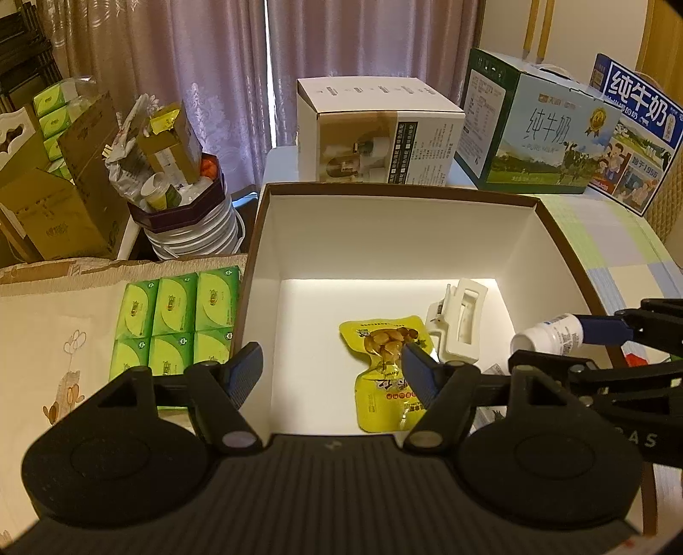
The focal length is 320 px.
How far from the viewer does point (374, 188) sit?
237mm

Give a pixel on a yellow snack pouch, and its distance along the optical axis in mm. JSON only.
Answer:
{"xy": [386, 372], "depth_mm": 239}

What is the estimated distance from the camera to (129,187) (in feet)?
2.23

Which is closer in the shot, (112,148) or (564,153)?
(564,153)

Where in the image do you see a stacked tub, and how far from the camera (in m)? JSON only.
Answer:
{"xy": [196, 238], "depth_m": 0.825}

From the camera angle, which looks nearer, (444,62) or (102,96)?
(102,96)

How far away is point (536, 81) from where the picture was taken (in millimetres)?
286

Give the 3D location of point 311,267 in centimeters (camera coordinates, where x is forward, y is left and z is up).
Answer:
(30.1, 2.1, 0.3)

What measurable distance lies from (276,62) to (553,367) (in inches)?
50.00

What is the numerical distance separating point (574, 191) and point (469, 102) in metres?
0.27

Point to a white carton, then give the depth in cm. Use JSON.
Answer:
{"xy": [378, 130], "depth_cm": 31.4}

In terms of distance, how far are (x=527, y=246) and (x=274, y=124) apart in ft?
3.99

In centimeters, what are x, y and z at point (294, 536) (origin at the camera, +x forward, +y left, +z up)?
(3.6, 0.6, -4.1)

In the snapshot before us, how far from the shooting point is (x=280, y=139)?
4.233 feet

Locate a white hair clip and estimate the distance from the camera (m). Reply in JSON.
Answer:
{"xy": [459, 325], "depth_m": 0.260}

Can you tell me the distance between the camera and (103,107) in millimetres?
672

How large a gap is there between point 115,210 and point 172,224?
220 millimetres

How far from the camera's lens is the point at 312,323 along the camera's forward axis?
285mm

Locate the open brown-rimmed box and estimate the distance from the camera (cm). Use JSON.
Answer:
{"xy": [397, 190], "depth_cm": 23.8}

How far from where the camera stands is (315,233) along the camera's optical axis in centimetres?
26.6

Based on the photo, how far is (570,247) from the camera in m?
0.20

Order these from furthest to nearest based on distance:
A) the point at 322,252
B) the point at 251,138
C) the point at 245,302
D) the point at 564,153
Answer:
the point at 251,138 → the point at 564,153 → the point at 322,252 → the point at 245,302
